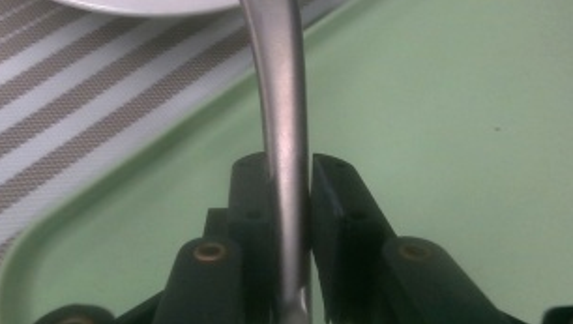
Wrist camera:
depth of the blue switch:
no blue switch visible
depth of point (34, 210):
16 centimeters
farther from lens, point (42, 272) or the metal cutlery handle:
point (42, 272)
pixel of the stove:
no stove in view
